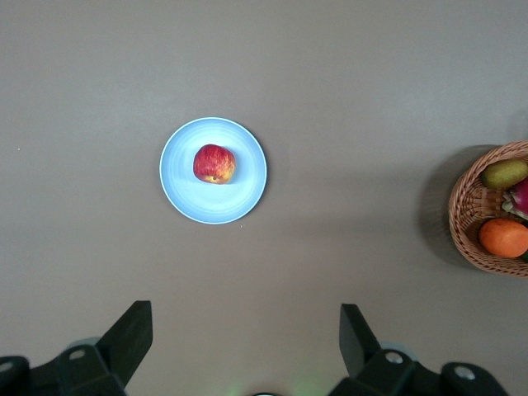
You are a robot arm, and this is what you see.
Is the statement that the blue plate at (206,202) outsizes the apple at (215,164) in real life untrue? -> no
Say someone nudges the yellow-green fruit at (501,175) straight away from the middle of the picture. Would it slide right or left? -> right
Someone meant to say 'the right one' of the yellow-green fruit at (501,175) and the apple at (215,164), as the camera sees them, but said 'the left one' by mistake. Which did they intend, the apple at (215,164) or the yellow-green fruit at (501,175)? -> the yellow-green fruit
